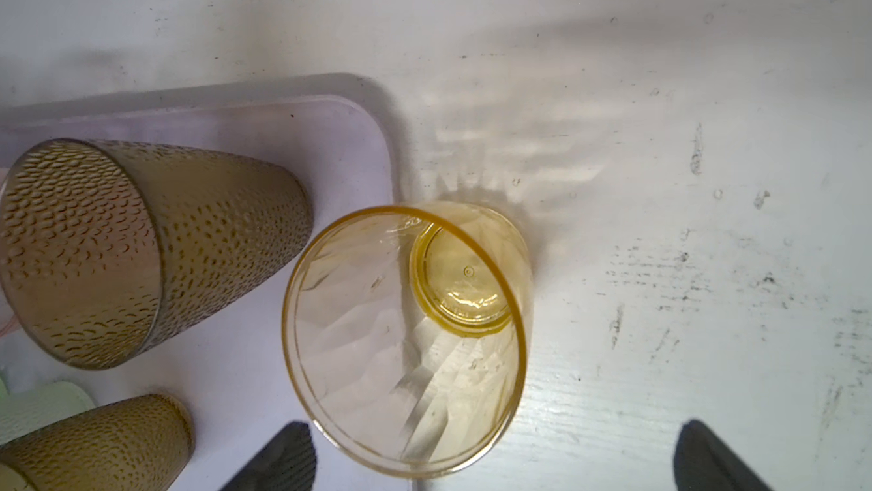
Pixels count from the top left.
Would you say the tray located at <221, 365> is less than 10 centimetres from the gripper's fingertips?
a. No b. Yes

a

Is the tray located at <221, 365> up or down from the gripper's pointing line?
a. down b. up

a

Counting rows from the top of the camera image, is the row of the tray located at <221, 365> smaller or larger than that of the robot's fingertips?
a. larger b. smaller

b

